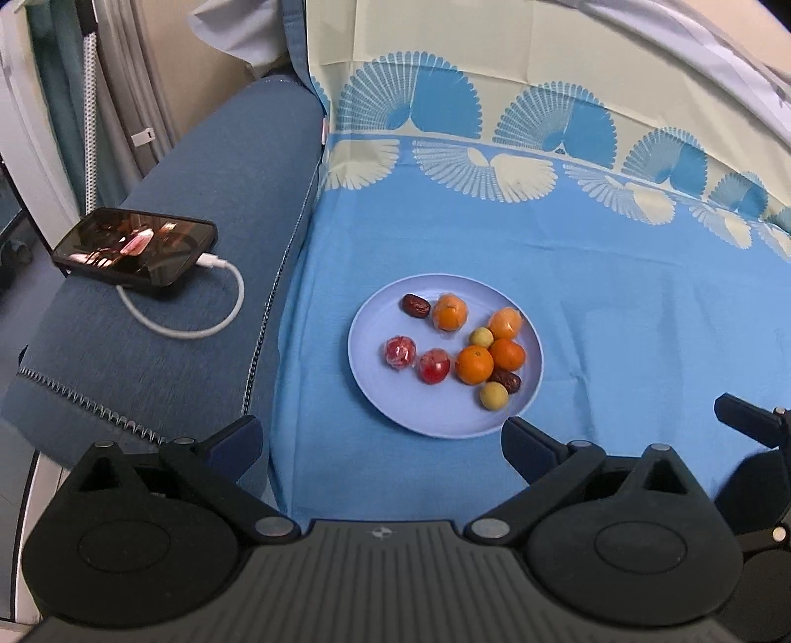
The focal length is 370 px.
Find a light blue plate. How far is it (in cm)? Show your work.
Location: (446, 409)
Opposite edges: (350, 327), (539, 384)
Apparent size = √((539 − 350)² + (384 − 327)²) = 197 px
Physical size ≈ 20.0 cm
Distance from the camera = focal length × physical size ÷ apparent size = 370 × 20.0 ÷ 197 = 37.6 cm
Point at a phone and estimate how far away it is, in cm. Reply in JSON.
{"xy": [141, 251], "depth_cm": 23.7}
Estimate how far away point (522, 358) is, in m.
0.36
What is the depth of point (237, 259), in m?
0.30
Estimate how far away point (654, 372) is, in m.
0.36
